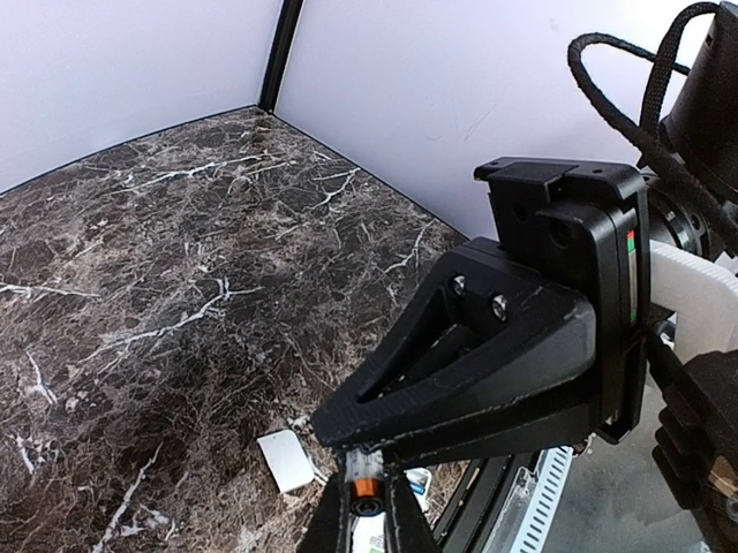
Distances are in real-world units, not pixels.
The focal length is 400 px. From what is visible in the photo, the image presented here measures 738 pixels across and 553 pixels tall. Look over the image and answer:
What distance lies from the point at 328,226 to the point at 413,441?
49.5cm

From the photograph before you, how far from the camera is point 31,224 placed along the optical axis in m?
0.40

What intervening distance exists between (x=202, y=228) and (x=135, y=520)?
0.37 m

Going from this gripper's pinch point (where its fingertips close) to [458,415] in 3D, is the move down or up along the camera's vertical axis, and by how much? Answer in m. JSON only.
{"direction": "up", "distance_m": 0.019}

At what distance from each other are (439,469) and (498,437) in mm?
311

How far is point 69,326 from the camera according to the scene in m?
0.34

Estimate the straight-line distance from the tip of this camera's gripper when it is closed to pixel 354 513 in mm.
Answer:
10

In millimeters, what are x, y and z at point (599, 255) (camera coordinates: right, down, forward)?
(57, -5, 82)

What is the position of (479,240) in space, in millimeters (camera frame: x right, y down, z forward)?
(43, -14, 138)

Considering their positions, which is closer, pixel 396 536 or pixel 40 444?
pixel 396 536

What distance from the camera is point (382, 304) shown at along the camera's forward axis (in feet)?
1.66

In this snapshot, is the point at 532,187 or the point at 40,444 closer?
the point at 532,187

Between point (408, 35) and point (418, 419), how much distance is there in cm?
72.4

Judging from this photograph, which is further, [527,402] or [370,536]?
[370,536]

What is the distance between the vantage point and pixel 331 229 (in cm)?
57.8

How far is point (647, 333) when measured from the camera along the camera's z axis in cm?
9.7

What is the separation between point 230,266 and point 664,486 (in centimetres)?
71.2

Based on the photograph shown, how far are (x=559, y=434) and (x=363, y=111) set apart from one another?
2.507 ft

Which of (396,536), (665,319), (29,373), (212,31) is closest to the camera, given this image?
(396,536)

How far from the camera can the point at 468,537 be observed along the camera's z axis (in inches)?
12.69

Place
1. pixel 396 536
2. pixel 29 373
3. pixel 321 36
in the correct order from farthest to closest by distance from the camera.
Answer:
1. pixel 321 36
2. pixel 29 373
3. pixel 396 536

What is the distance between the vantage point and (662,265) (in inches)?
3.50

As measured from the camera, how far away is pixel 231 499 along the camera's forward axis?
0.954 feet

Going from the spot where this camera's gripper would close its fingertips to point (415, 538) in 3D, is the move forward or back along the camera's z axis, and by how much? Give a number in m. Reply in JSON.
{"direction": "back", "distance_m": 0.031}

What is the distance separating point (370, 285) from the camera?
0.52 meters

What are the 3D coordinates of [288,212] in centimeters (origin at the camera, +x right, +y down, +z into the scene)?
(-10.4, -9.7, 57.6)

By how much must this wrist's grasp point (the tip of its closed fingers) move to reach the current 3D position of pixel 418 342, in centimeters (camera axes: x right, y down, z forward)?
(1.6, -3.3, 3.2)
